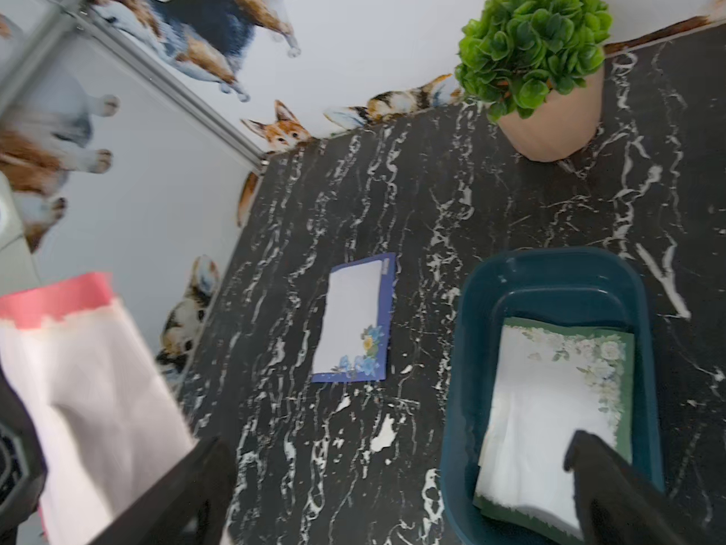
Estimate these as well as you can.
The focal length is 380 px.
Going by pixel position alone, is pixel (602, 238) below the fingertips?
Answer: no
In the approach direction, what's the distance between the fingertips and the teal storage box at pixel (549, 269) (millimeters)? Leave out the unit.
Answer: 273
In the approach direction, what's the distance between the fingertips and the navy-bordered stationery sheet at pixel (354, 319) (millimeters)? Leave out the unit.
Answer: 368
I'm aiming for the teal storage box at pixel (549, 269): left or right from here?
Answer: right
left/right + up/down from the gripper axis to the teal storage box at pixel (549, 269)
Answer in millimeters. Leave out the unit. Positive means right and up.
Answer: (149, -112)
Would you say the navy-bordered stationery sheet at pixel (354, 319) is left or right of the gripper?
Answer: left
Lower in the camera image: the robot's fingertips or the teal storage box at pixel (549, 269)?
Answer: the robot's fingertips
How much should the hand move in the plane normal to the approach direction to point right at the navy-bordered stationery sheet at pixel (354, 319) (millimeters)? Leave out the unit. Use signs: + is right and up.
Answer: (-72, -246)
